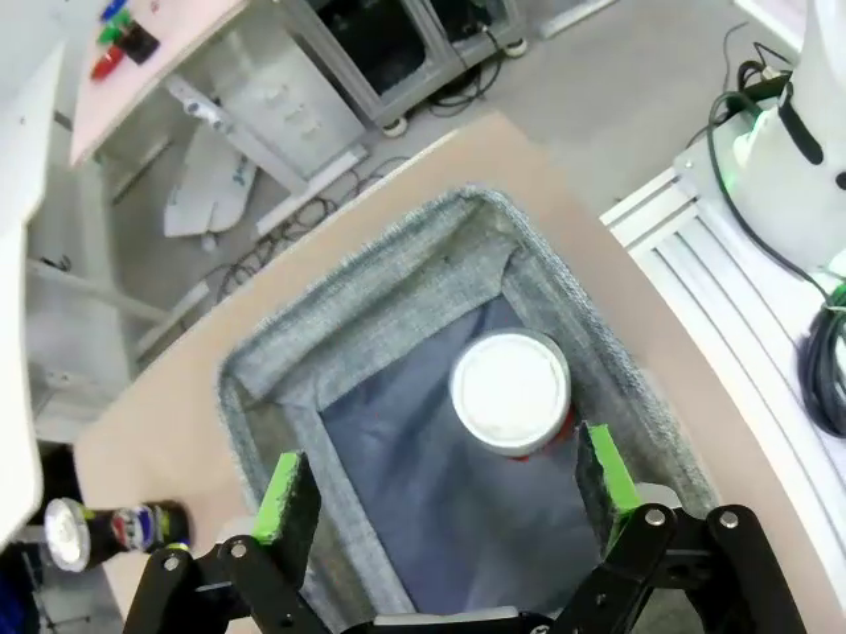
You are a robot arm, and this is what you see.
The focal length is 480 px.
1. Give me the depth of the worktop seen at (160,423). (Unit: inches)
About 16.1 inches from the camera.
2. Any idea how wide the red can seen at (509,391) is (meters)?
0.048 meters, roughly.
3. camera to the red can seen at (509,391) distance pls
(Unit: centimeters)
The camera is 18.6 centimeters from the red can seen at (509,391).
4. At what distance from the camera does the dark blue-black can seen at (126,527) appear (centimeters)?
30.3 centimeters or so.
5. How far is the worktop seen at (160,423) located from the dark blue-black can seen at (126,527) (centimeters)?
My estimate is 12.6 centimeters.
